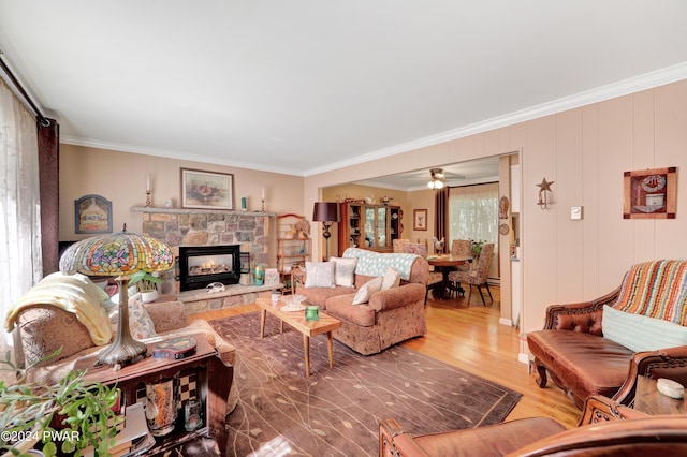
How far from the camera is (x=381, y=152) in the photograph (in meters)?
4.34

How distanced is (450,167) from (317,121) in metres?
3.51

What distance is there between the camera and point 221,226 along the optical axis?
500cm

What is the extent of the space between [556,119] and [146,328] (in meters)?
3.88

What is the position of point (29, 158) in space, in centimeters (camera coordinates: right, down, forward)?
(-288, -65, 258)

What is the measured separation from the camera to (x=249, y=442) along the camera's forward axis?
1733mm

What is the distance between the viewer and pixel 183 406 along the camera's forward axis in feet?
5.21

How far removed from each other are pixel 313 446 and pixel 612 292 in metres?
2.52

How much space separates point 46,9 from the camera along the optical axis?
5.03ft

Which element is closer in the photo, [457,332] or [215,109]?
[215,109]

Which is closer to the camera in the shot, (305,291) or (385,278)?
(385,278)

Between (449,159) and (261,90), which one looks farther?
(449,159)

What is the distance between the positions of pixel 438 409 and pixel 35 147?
4.36 m

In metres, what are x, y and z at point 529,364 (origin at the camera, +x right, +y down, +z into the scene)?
(1.69, 1.24, 2.55)

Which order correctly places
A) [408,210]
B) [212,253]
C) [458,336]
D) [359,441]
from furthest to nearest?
[408,210] → [212,253] → [458,336] → [359,441]

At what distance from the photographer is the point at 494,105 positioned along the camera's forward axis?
270 centimetres

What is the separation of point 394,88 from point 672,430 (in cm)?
247

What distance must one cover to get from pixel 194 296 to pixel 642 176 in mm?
5385

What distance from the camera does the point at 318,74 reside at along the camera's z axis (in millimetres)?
2176

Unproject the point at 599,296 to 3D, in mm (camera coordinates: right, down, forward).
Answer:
(2209, 588, 2424)

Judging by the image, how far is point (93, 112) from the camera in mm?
2959

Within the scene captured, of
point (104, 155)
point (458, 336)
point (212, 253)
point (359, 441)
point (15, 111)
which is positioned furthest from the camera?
point (212, 253)

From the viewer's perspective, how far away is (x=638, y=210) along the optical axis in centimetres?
224
